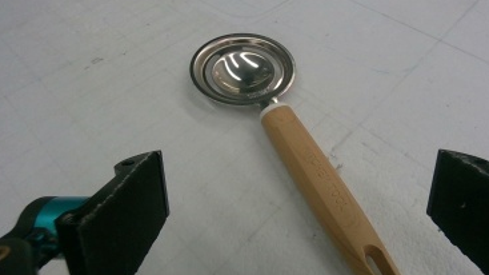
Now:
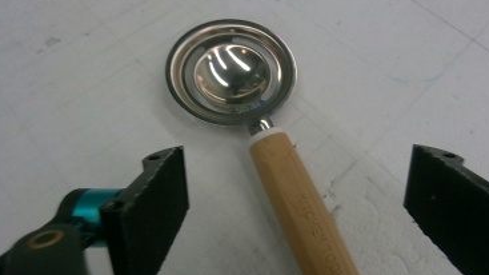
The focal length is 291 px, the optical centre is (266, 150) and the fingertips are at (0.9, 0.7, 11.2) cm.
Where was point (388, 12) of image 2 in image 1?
[367, 25]
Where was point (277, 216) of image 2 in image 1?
[289, 173]
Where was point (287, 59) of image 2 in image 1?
[287, 58]
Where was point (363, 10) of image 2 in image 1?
[346, 25]
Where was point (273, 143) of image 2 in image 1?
[281, 112]
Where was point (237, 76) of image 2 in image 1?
[248, 72]
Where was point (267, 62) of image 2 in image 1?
[270, 62]
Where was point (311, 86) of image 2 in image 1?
[308, 79]
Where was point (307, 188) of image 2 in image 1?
[314, 149]
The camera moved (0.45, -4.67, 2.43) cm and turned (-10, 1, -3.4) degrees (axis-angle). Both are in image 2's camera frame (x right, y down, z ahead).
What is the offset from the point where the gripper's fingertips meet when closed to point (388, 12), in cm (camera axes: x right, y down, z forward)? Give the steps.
In image 1: (367, 25)
Lens distortion: small
Corrected for the turn = (367, 25) rotated by (10, -1, 3.4) degrees = (380, -33)
Parallax in y = -33 − 12 = -45 px
Pixels from centre = -33 − 150 = -183 px
Depth = (focal length × move down − pixels from centre × move ahead) / parallax = (291 × (-4.67) − (-183) × 2.43) / (-45) = (-1358.97 − (-444.69)) / (-45) = -914.28 / (-45) = 20.3 cm
Right of the camera = (x − centre x) × depth / focal length = (388 − 266) × 20.3 / 291 = 8.5 cm
Down from the camera = (y − centre y) × depth / focal length = (12 − 150) × 20.3 / 291 = -9.6 cm
Offset = (right, down, depth) − fingertips = (8.5, -9.6, 20.3) − (0.9, 0.7, 11.2) = (7.6, -10.3, 9.1) cm
If I closed now, would that point be between the fingertips? no
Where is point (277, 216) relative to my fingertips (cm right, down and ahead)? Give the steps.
In image 1: (289, 173)
Lens distortion: small
Corrected for the turn = (289, 173) rotated by (10, -1, 3.4) degrees = (284, 123)
Parallax in y = 123 − 216 = -93 px
Pixels from centre = 123 − 150 = -27 px
Depth = (focal length × move down − pixels from centre × move ahead) / parallax = (291 × (-4.67) − (-27) × 2.43) / (-93) = (-1358.97 − (-65.61)) / (-93) = -1293.36 / (-93) = 13.9 cm
Right of the camera = (x − centre x) × depth / focal length = (277 − 266) × 13.9 / 291 = 0.5 cm
Down from the camera = (y − centre y) × depth / focal length = (216 − 150) × 13.9 / 291 = 3.2 cm
Offset = (right, down, depth) − fingertips = (0.5, 3.2, 13.9) − (0.9, 0.7, 11.2) = (-0.4, 2.5, 2.7) cm
If I closed now, would that point be between the fingertips? no
